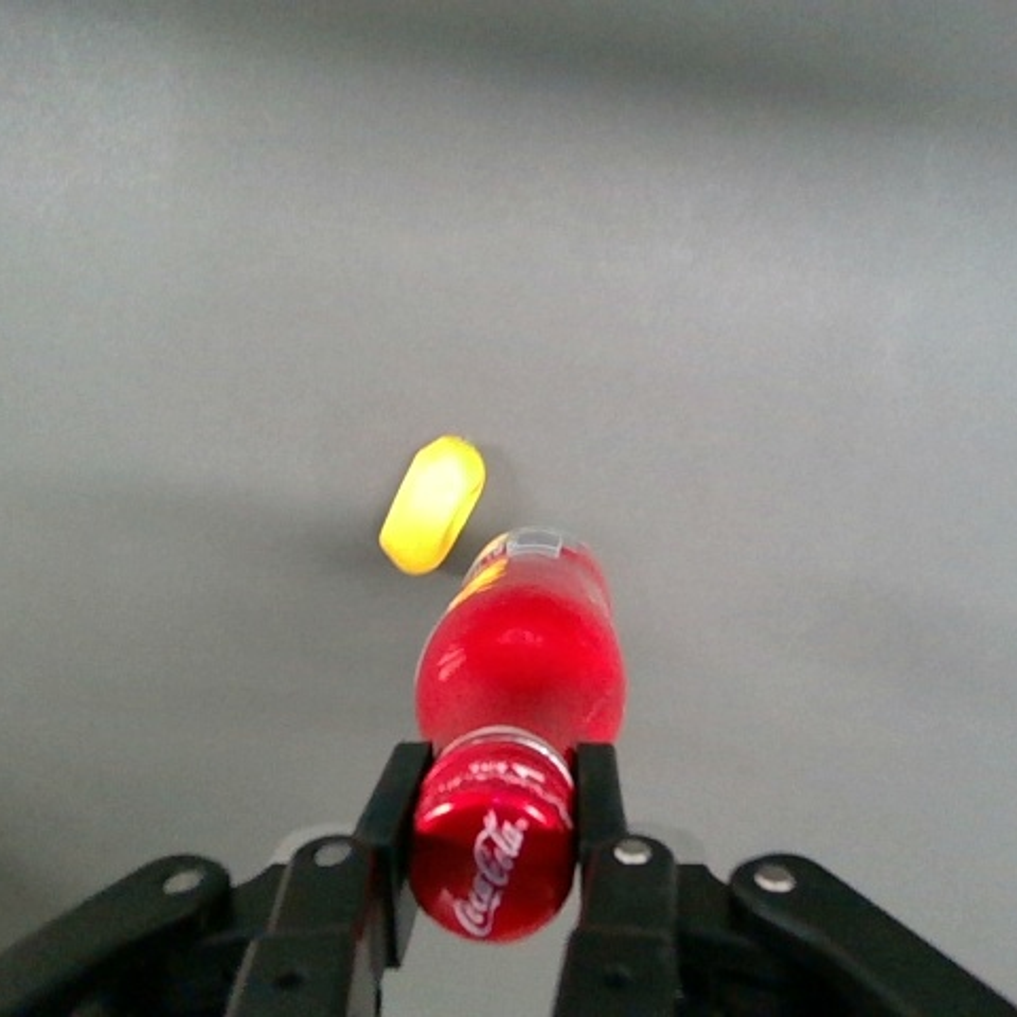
how far away is the red cap from the camera in this shot 11.6cm.
is the red cap thinner than 5.6cm across
(yes/no) Yes.
What's the camera depth reading for the coke bottle? 16.1cm.
I want to know how far the coke bottle @ [522, 683] is from the red cap @ [494, 837]. 4.7cm.
